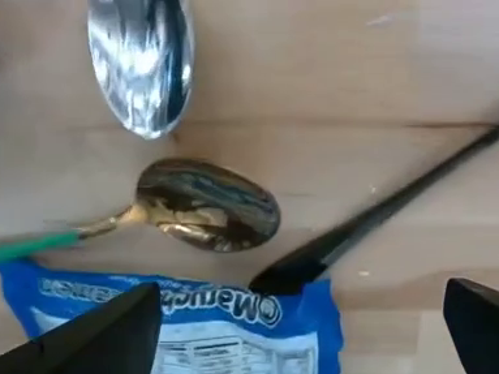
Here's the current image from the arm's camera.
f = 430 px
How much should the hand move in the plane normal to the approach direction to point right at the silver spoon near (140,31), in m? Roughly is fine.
left by 0.05 / up by 0.07
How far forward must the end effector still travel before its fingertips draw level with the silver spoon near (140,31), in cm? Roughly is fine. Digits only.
4
